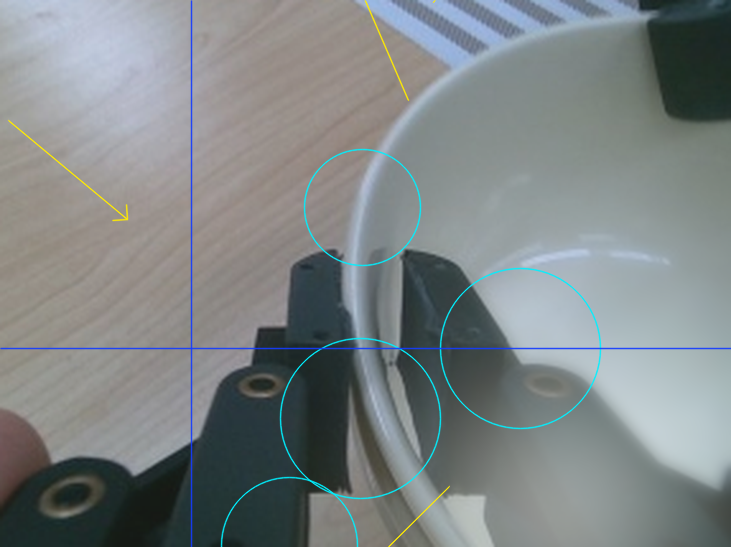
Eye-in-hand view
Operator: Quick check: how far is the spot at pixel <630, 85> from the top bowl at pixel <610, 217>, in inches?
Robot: 1.7 inches
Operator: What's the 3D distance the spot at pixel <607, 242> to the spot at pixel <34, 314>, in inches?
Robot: 7.9 inches
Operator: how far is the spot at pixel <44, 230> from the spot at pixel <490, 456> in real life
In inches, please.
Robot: 8.3 inches
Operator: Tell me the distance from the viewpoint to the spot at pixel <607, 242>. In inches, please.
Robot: 6.9 inches
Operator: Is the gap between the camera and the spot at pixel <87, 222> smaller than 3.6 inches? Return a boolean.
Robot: False
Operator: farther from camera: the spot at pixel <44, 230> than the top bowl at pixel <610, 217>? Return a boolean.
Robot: True
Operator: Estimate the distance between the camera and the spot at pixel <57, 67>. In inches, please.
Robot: 10.6 inches
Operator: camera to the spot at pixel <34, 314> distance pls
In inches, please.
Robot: 7.8 inches
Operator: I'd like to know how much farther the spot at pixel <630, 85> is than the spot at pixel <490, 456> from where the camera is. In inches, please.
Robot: 2.5 inches
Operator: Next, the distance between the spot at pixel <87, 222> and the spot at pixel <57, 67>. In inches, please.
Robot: 4.2 inches
